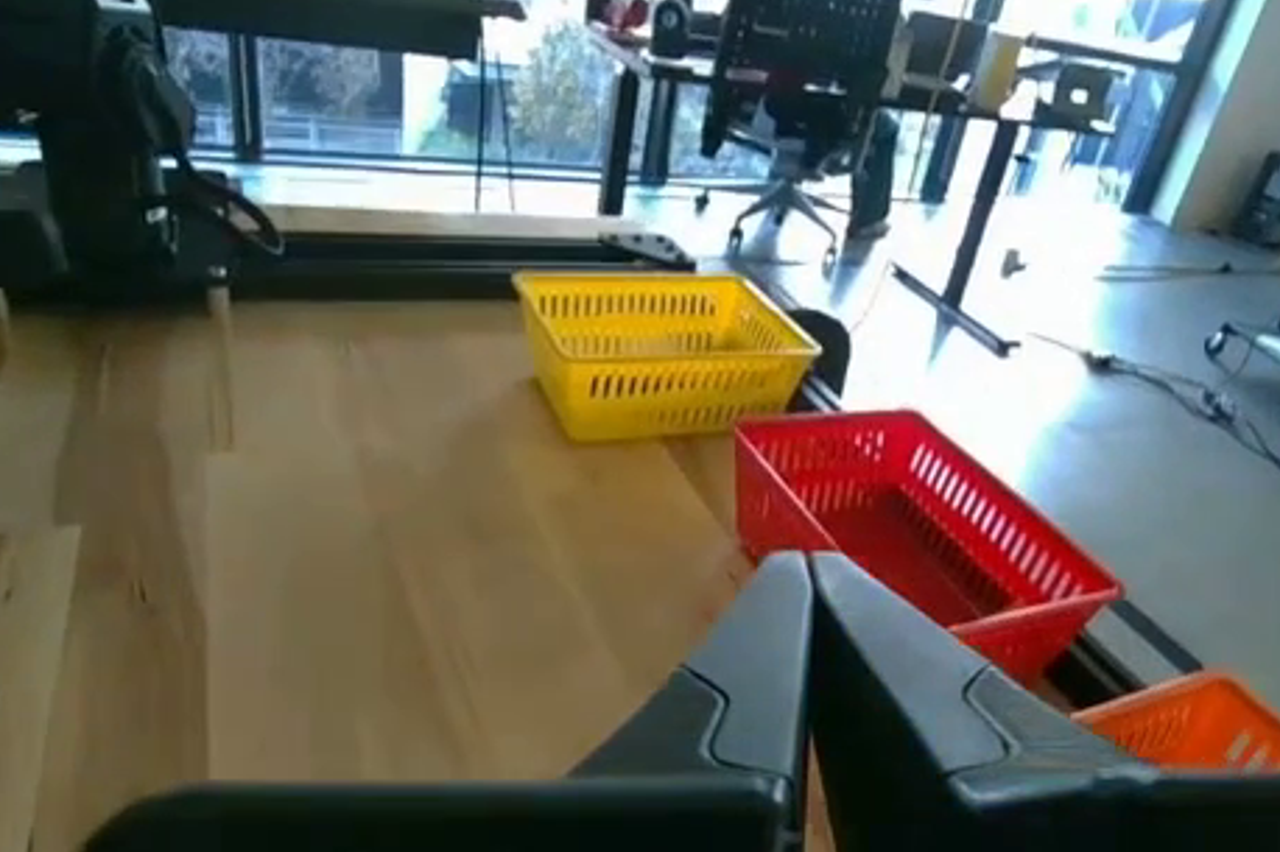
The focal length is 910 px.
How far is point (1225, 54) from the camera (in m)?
4.866
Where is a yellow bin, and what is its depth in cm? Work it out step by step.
Position in the image: (697, 372)
Edge pixels: (535, 357), (817, 357)
Size in the image = 817 − 535 = 282 px
Physical size ≈ 15.6 cm
Distance from the camera = focal length × physical size ÷ size in the image = 910 × 15.6 ÷ 282 = 50.3 cm
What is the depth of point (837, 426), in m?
0.451
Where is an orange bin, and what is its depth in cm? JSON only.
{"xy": [1194, 724], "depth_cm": 32.6}
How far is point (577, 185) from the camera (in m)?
3.552
